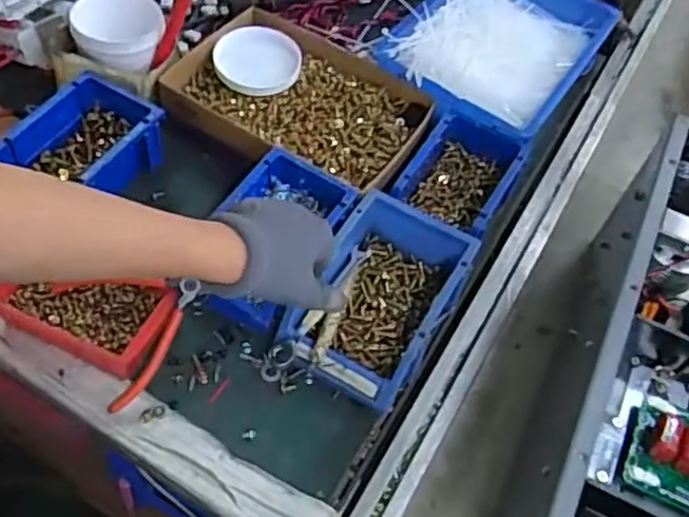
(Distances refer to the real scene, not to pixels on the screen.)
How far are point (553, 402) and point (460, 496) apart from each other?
0.440 feet

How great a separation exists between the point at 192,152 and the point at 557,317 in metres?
0.44

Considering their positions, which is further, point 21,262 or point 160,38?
point 160,38

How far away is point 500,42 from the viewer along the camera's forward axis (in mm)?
844

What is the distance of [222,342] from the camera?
25.06 inches

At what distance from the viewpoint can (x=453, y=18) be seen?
84.2cm

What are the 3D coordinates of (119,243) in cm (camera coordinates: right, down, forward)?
(-14.5, -1.0, 43.4)

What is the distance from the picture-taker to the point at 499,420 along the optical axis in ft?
2.14

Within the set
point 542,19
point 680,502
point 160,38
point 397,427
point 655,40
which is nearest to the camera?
point 680,502

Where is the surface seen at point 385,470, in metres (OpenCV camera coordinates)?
(0.038, 0.194, 0.617)

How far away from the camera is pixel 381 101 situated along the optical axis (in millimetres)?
777

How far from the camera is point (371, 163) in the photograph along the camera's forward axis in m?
0.72

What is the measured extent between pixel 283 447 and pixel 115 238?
25.5cm

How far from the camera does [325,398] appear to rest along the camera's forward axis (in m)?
0.62

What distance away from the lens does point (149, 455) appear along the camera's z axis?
56.9 cm

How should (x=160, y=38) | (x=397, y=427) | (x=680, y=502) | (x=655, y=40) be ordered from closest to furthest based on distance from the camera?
(x=680, y=502)
(x=397, y=427)
(x=160, y=38)
(x=655, y=40)

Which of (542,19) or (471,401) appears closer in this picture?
(471,401)

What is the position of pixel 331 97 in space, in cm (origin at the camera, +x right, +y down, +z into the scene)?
(-1.5, -18.6, 77.7)

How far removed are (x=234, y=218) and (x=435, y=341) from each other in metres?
0.28

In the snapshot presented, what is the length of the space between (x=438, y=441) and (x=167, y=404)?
25.3cm

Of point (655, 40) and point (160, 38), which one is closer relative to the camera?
point (160, 38)

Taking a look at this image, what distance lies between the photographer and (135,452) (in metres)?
0.57

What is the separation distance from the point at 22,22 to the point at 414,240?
18.76 inches
